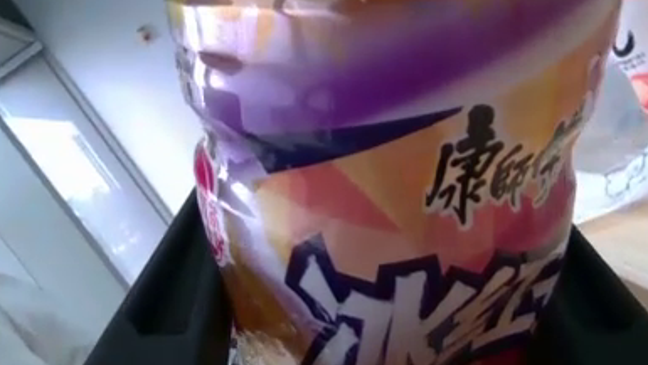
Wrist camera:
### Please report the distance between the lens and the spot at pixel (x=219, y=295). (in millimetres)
91 mm

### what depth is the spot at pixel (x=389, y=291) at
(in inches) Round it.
3 in

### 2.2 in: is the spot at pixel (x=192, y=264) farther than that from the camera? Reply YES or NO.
YES

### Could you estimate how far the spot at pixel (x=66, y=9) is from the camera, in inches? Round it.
146 in

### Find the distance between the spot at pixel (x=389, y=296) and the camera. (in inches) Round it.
3 in

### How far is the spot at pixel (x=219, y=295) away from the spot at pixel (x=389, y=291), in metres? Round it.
0.03 m

